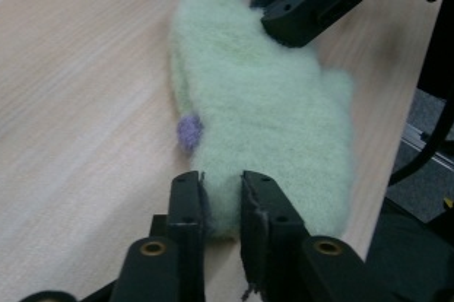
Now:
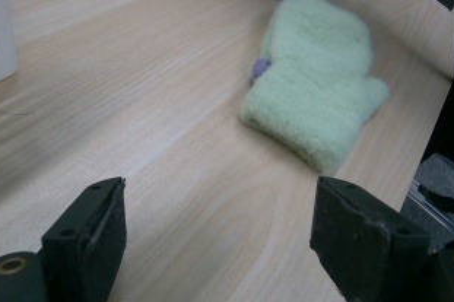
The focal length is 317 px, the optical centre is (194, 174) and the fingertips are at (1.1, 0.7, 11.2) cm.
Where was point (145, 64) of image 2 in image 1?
[25, 80]
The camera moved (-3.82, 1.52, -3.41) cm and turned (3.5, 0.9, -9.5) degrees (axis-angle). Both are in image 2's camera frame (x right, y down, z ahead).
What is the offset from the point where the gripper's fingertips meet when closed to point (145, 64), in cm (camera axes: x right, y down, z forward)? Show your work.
Match in image 1: (25, 80)
Lens distortion: small
Without the rotation = (25, 80) rotated by (-3.5, -0.9, 9.5) degrees = (38, 73)
Shift in x = 38 - 145 = -107 px
Pixels from centre = 38 - 194 = -156 px
Depth = (focal length * move right - pixels from centre * move ahead) / shift = (317 * (-3.82) - (-156) * (-3.41)) / (-107) = (-1210.94 - 531.96) / (-107) = -1742.9 / (-107) = 16.3 cm
Right of the camera = (x - centre x) * depth / focal length = (145 - 194) * 16.3 / 317 = -2.5 cm
Down from the camera = (y - centre y) * depth / focal length = (64 - 174) * 16.3 / 317 = -5.7 cm
From the fingertips = (right, down, depth) - fingertips = (-2.5, -5.7, 16.3) - (1.1, 0.7, 11.2) = (-3.6, -6.4, 5.1) cm
If I closed now, would that point be between the fingertips? no
